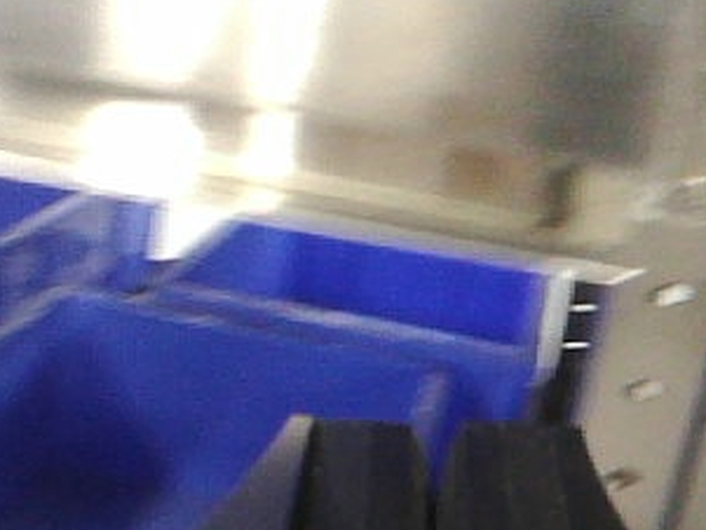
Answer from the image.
Point (155, 43) — depth?
1: 5.8 cm 2: 10.4 cm 3: 32.7 cm 4: 18.4 cm
3
Which is the closer of the two, point (655, 350) or point (327, 437)?
1: point (655, 350) 2: point (327, 437)
2
Can you estimate how far point (160, 45) is from point (327, 437)?
1: 22.9 cm 2: 10.7 cm 3: 48.8 cm
1
please estimate depth for point (571, 223)
1: 35.7 cm 2: 58.4 cm
1
How far is point (512, 12) from point (155, 43)?
1: 10.0 cm 2: 42.3 cm 3: 20.5 cm
1
Point (62, 430) is how far from the camera?
1: 103.7 cm 2: 18.8 cm 3: 58.7 cm 4: 33.2 cm
1
Determine the distance from point (655, 350) to point (571, 223).
1: 16.5 cm 2: 9.4 cm 3: 51.1 cm 4: 29.0 cm
1
Distance from camera to point (512, 12): does it exceed 70 cm?
1: No 2: Yes
1
